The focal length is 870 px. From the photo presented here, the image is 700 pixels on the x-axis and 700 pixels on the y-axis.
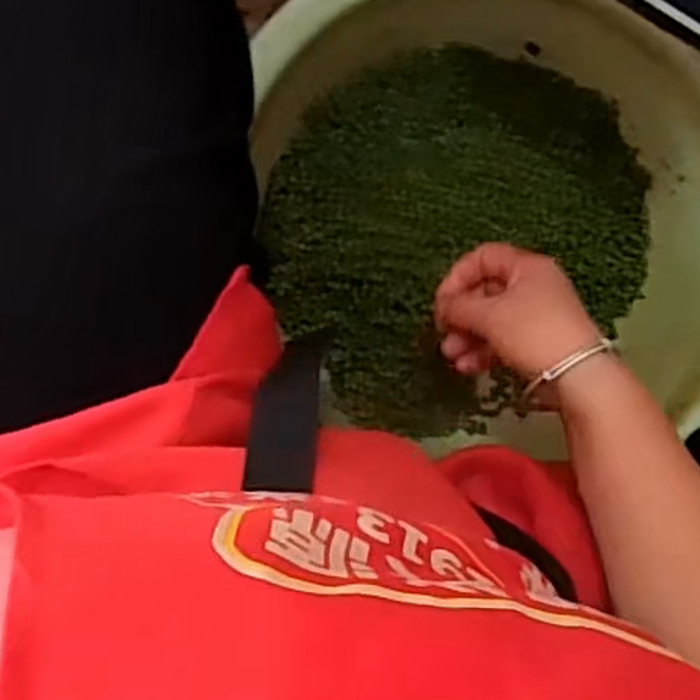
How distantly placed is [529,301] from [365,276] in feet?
0.538

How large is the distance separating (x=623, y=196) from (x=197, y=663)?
21.76 inches

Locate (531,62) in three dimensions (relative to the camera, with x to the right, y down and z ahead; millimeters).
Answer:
(137, -217, 650)

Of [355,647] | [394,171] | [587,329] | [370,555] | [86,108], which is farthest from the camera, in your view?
[394,171]

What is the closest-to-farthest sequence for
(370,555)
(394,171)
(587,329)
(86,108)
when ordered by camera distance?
1. (370,555)
2. (86,108)
3. (587,329)
4. (394,171)

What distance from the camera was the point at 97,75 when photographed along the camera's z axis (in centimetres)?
41.0

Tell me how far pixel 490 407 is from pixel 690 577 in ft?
0.997

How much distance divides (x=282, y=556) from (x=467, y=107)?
46.0 cm

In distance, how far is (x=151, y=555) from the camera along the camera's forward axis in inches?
9.25

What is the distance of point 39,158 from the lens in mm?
410

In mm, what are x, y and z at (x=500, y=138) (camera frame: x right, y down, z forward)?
(110, -154, 630)

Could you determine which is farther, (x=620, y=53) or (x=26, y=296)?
(x=620, y=53)

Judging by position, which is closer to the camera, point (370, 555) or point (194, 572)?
point (194, 572)

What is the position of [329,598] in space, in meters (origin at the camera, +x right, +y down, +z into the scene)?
(-0.005, 0.067, 0.237)

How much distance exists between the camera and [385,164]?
2.061 ft

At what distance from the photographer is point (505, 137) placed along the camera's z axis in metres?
0.631

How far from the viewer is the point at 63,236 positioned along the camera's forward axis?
423 millimetres

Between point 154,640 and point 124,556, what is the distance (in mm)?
29

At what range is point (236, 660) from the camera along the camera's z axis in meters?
0.210

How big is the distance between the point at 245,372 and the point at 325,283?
20.5cm

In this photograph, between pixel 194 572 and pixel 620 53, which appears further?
pixel 620 53

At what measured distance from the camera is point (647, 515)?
0.414m

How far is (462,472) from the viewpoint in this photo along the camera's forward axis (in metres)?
0.523
